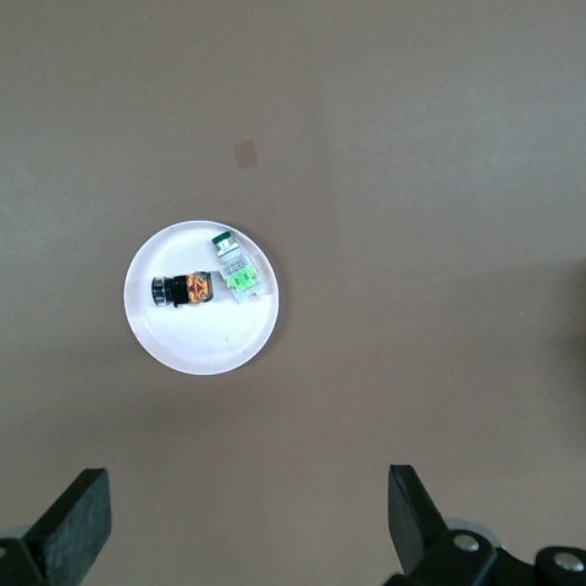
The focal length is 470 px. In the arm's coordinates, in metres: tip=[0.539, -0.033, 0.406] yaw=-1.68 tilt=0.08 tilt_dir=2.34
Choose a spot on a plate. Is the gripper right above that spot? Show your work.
Plate: at (214, 336)
Going straight down, the gripper lands at: (290, 299)
Offset right in the image ≈ -0.095 m
Offset up in the image ≈ -0.045 m
Image right, in the arm's axes = (cos(yaw), sin(yaw)) = (cos(-1.68), sin(-1.68)) = (-0.109, -0.994)
Image up, in the arm's axes = (-sin(yaw), cos(yaw)) = (0.994, -0.109)
Move = offset right × image right + offset up × image up = -0.095 × (-0.109, -0.994) + (-0.045) × (0.994, -0.109) = (-0.034, 0.099) m
New position = tip + move = (0.539, -0.033) + (-0.034, 0.099) = (0.505, 0.066) m
Distance to move = √((-0.034)² + 0.099²) = 0.105 m
Lined up (within 0.02 m)? 0.105 ≥ 0.02, so no
